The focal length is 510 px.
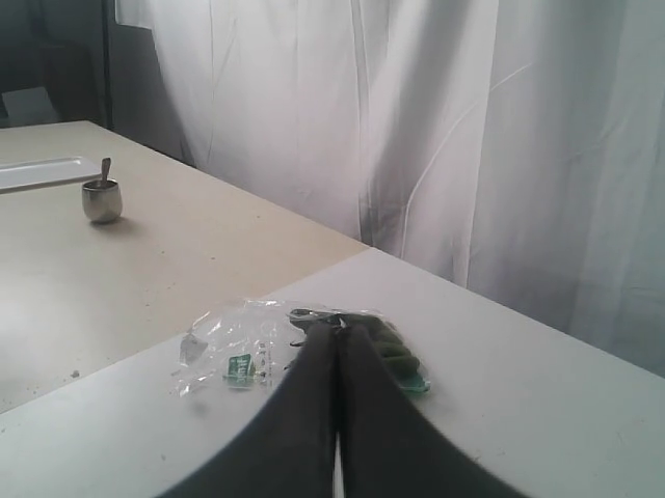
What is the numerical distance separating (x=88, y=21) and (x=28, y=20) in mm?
155

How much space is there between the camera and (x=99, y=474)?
427 mm

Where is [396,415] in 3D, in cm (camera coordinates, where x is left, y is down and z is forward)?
(-1.0, 2.9, 7.9)

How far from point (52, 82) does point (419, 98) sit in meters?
1.17

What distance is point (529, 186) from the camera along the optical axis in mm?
770

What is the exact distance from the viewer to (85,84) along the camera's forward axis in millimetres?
1557

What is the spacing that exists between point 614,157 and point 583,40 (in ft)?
0.52

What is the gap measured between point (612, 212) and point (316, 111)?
0.57 metres

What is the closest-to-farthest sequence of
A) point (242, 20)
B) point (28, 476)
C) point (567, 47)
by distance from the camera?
point (28, 476), point (567, 47), point (242, 20)

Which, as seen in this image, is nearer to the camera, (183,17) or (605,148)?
(605,148)

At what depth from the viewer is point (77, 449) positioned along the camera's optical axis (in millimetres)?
449

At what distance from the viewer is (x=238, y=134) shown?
48.94 inches

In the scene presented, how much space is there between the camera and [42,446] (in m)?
0.45

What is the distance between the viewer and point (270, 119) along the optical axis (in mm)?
1140

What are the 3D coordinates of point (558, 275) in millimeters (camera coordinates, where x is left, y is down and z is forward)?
(-345, 75, 781)

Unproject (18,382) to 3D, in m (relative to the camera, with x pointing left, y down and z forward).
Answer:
(0.319, 0.160, 0.528)

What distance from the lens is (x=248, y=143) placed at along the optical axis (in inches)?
48.10

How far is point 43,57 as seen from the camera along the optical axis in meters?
1.46

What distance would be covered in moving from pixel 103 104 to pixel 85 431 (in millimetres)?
1367

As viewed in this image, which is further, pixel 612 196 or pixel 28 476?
pixel 612 196

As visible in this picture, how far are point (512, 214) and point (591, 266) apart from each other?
0.13 meters

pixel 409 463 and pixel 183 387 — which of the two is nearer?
pixel 409 463

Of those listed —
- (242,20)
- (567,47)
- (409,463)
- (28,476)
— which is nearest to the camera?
(409,463)
